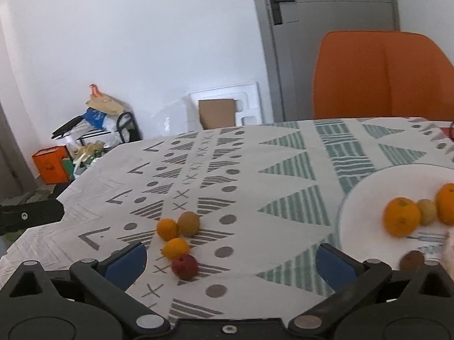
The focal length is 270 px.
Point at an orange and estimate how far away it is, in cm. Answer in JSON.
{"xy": [402, 216], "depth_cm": 20.5}
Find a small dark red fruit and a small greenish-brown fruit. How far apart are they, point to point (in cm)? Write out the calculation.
Small dark red fruit: pixel (185, 266), depth: about 23.7 cm
Small greenish-brown fruit: pixel (189, 222), depth: about 28.7 cm
Offset in the image plane: about 3.4 cm
Depth offset = 28.7 - 23.7 = 5.0 cm
Total distance = sqrt(offset in the image plane^2 + depth offset^2) = sqrt(3.4^2 + 5.0^2) = 6.0 cm
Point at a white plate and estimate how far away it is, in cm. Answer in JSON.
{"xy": [362, 237], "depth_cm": 20.9}
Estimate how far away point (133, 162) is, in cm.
48.5
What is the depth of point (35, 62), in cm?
172.3
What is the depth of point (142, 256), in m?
0.117
